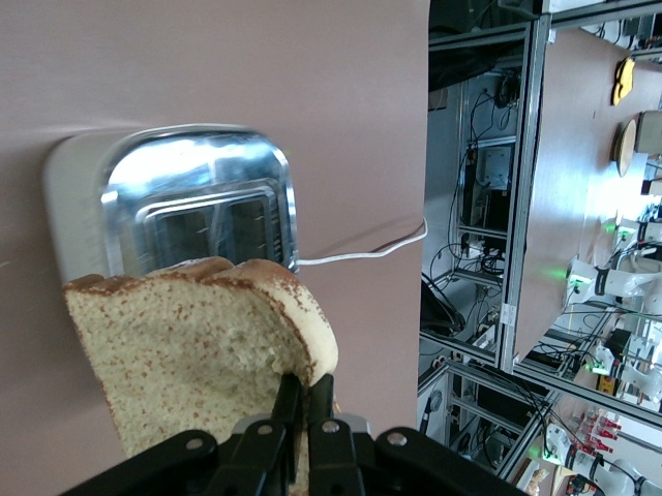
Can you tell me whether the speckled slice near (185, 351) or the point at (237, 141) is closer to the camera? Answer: the speckled slice near (185, 351)
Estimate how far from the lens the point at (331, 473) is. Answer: 89 mm
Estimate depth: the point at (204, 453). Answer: 106 mm
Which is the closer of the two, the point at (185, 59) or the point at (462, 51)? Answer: the point at (185, 59)
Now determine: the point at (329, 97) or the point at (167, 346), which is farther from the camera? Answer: the point at (329, 97)
